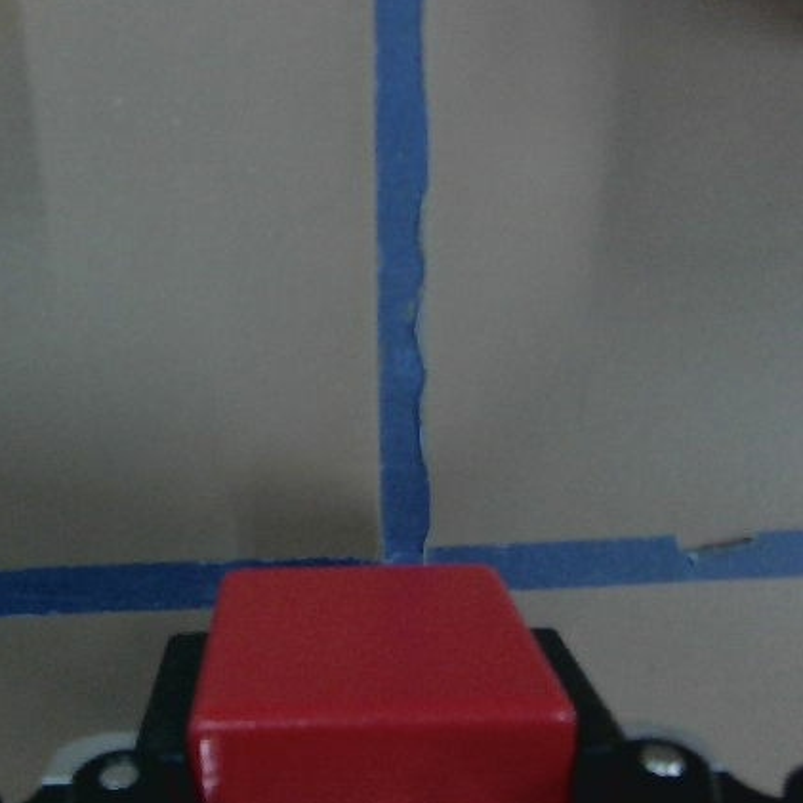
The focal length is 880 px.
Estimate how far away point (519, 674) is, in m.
0.120
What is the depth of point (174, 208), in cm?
16.4
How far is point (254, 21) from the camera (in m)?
0.160
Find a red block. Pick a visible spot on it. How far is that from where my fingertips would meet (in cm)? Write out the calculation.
Where the fingertips would meet: at (359, 679), depth ≈ 16.0 cm
Red block: at (365, 691), depth ≈ 11.6 cm
Ahead = object depth − fingertip depth = 11.6 − 16.0 = -4.4 cm
Right of the fingertips ≈ -0.3 cm
Down from the fingertips ≈ -1.4 cm
Straight-line distance = √(ahead² + right² + down²) = √((-4.4)² + (-0.3)² + (-1.4)²) = 4.6 cm
